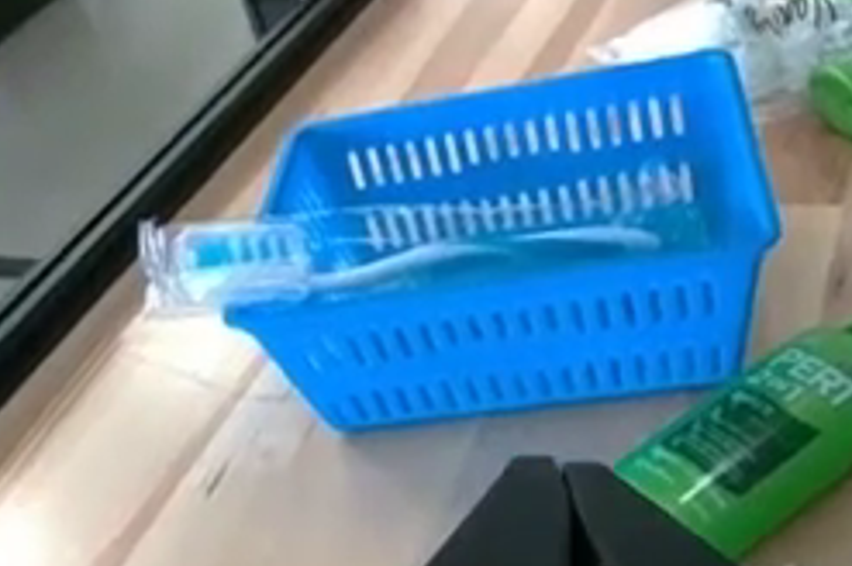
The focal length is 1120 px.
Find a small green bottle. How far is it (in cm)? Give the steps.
Position in the image: (760, 450)
Edges: (752, 369), (837, 482)
Apparent size = √((837 − 752)² + (482 − 369)²) = 141 px
True size ≈ 3.5 cm
Distance = focal length × true size ÷ apparent size = 1120 × 3.5 ÷ 141 = 27.8 cm
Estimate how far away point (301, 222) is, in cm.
31.9
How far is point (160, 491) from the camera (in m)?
0.352
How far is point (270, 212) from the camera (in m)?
0.365
